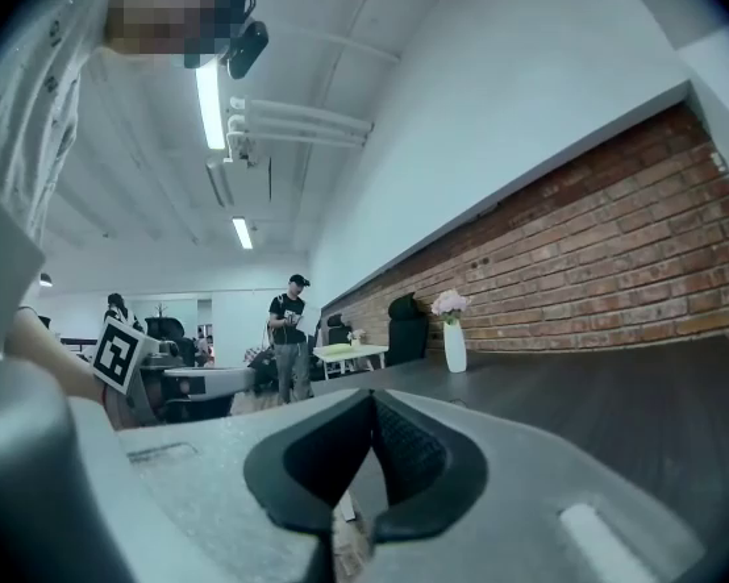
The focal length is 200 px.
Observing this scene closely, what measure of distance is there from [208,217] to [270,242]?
141.9cm

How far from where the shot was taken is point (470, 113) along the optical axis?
0.685m

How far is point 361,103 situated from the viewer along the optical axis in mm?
1594

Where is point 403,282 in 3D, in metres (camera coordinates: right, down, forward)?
(0.304, -0.072, 1.537)

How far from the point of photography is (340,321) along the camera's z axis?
272.2 centimetres

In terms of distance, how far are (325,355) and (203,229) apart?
12.707 ft

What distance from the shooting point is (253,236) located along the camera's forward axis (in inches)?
143.27

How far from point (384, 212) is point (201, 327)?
4491 millimetres

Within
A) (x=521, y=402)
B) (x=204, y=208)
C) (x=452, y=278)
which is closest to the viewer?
(x=521, y=402)

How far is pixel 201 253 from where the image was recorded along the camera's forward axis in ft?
12.404

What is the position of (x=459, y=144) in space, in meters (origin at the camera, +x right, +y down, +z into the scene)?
(0.464, -0.727, 0.782)

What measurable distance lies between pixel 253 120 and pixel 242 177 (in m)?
0.834

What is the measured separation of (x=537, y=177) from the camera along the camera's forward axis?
0.544 m

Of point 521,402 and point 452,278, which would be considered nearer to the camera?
point 521,402

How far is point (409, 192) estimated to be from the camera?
118.3cm

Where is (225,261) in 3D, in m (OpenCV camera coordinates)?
(-3.100, -0.660, 3.941)

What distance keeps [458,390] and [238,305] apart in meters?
4.434

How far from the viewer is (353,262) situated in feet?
6.868

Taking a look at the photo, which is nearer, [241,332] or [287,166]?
[287,166]

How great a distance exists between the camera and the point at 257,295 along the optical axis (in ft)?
13.170

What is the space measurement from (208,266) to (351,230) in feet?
12.224

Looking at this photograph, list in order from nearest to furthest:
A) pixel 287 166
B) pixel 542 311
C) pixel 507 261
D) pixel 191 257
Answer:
1. pixel 542 311
2. pixel 507 261
3. pixel 287 166
4. pixel 191 257

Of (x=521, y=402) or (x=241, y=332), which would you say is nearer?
(x=521, y=402)
